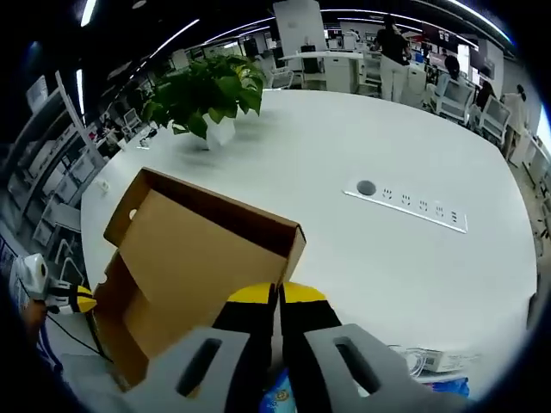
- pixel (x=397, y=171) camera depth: 13.3 in
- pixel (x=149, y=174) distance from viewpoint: 9.7 in
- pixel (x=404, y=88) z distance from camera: 64.2 in
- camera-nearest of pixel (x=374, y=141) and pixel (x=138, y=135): pixel (x=374, y=141)
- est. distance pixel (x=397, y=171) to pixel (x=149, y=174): 19.3 in
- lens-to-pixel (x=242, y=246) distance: 6.8 in
